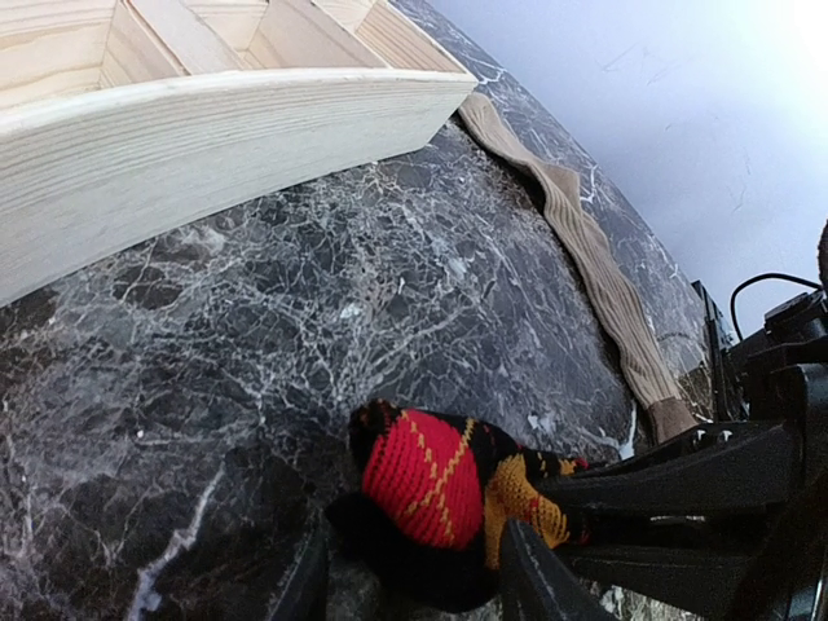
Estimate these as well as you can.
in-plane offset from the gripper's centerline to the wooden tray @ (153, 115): Left: 5.6 cm and up: 9.3 cm.
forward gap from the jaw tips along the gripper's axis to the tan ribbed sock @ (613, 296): 20.6 cm.
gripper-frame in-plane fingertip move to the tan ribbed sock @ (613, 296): Right: 14.5 cm and down: 2.1 cm.
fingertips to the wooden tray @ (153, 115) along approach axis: 2.7 cm.
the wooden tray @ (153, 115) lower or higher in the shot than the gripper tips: Higher.
